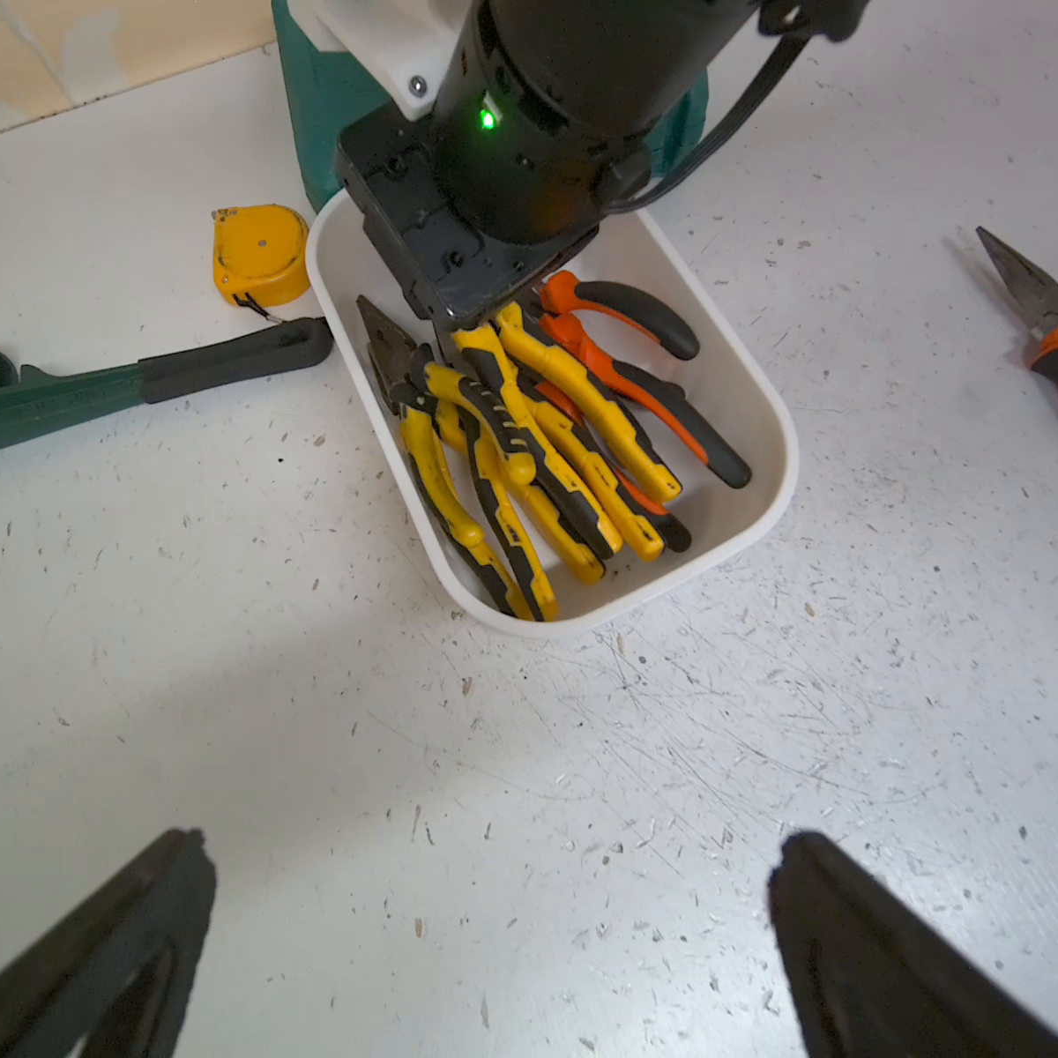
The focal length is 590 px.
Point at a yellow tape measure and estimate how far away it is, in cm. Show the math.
Location: (260, 257)
Edges: (259, 205), (262, 312)
Size in pixels = sqrt((262 - 259)^2 + (312 - 205)^2) = 107 px
True size ≈ 6.2 cm
Distance = focal length * true size / size in pixels = 590 * 6.2 / 107 = 34.2 cm
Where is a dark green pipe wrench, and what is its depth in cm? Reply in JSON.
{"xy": [110, 385], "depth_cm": 32.8}
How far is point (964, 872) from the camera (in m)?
0.247
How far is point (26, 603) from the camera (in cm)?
30.1
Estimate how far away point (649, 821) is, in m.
0.258
